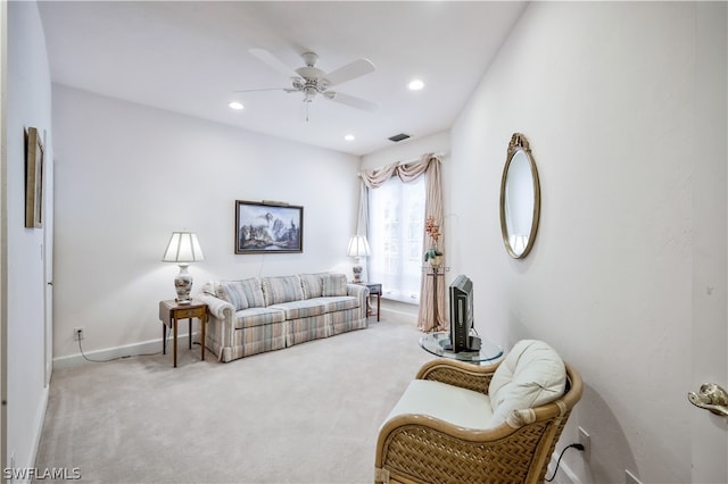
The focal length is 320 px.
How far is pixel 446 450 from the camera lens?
1.32m

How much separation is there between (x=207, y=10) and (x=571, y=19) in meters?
2.22

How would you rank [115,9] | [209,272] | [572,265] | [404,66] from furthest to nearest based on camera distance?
1. [209,272]
2. [404,66]
3. [115,9]
4. [572,265]

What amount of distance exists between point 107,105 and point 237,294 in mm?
2494

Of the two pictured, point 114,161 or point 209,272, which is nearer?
point 114,161

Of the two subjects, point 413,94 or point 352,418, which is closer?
point 352,418

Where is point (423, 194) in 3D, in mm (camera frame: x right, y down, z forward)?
(929, -734, 5031)

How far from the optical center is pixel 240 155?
4.50 meters

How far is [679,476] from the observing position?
3.37ft

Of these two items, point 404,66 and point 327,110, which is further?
point 327,110

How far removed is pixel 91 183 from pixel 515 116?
13.5ft

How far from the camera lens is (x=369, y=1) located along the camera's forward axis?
6.90ft

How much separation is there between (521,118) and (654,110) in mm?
1155

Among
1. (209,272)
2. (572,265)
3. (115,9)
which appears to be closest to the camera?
(572,265)

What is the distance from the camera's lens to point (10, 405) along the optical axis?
4.34 ft

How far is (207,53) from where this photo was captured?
268cm

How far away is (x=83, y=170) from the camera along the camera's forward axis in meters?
3.35

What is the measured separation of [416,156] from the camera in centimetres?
503

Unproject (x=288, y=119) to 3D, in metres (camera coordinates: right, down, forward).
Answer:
(-0.97, -1.57, 4.16)

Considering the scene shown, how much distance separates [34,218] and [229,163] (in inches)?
110

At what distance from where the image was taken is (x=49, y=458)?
1877 mm

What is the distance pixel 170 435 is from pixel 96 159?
2959 millimetres

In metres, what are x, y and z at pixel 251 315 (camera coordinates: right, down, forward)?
(-1.27, 0.83, 3.67)
